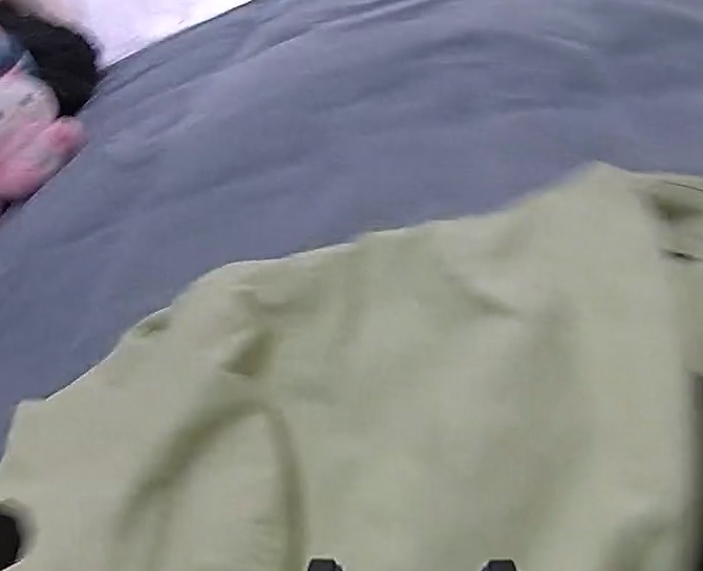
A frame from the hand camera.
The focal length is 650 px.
the point at (651, 79) to the point at (637, 296) depth separation (cm)	17.6
viewer distance to the point at (465, 70) (cm)	51.7
distance between the point at (109, 1) and the point at (651, 79) (cm)	113.5
distance camera to the point at (109, 1) (cm)	117.5
shallower of the point at (45, 488) and the point at (169, 553)	point at (169, 553)
